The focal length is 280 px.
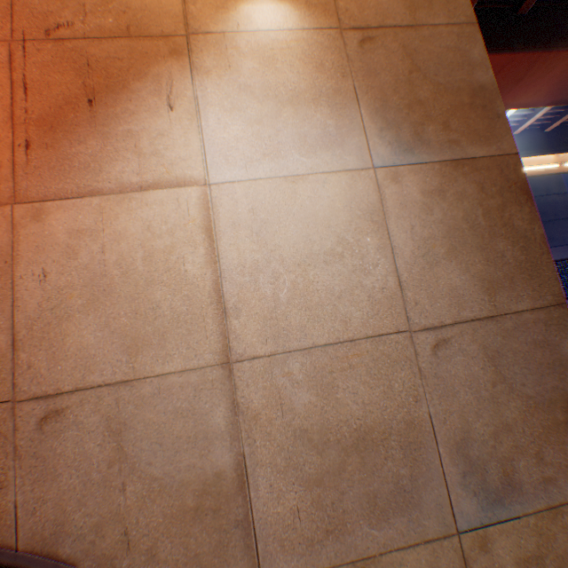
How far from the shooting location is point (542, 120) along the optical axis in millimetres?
13594

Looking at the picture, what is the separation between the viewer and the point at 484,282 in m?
2.51

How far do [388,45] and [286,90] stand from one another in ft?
3.95

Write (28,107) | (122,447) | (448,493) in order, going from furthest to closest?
1. (28,107)
2. (448,493)
3. (122,447)

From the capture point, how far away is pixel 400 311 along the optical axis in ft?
7.84

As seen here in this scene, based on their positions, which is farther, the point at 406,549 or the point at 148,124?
the point at 148,124

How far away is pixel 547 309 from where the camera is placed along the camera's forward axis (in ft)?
8.28

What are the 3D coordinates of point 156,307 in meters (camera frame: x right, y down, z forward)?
(-0.99, 0.18, 2.21)

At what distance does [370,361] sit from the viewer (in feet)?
7.52

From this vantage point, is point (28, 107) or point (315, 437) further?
point (28, 107)

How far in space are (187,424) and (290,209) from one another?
1.88 meters

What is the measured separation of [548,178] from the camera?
3288cm

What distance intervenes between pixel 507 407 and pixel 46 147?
4.35m

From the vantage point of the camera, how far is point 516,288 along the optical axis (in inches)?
99.6

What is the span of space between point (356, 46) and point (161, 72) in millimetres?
1895

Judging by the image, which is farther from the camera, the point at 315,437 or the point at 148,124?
the point at 148,124

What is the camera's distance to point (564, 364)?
2451 millimetres

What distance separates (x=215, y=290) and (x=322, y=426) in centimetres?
134

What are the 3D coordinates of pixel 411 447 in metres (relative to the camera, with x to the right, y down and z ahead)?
(0.99, 1.27, 2.21)

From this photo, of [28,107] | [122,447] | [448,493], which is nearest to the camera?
[122,447]

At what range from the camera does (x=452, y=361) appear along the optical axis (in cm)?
236

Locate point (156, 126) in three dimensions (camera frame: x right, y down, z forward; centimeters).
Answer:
(-111, -137, 246)

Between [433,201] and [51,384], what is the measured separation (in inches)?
135
